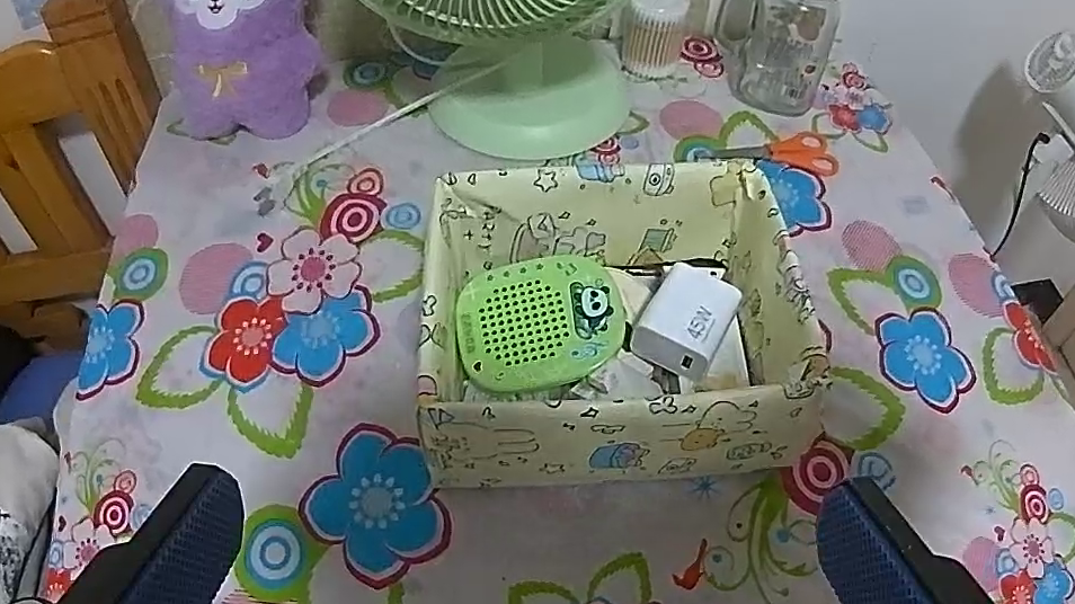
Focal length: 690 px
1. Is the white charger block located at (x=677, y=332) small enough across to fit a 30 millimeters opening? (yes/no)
No
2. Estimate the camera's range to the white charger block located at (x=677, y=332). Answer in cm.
About 37.9 centimeters
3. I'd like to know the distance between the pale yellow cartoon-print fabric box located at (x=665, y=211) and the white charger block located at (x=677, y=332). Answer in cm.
About 8.2 centimeters
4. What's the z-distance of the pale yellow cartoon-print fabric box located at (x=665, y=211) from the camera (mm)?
About 419 millimeters
